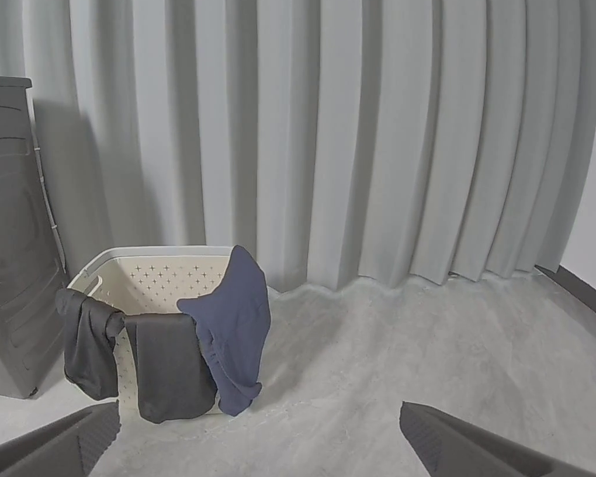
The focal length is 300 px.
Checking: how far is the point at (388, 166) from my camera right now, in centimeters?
108.8 centimeters
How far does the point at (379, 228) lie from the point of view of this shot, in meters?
1.184 meters
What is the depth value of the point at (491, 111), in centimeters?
104.3 centimeters
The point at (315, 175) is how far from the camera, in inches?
42.2 inches
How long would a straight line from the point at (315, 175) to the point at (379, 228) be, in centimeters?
33.2 centimeters
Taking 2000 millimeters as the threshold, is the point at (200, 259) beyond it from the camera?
no
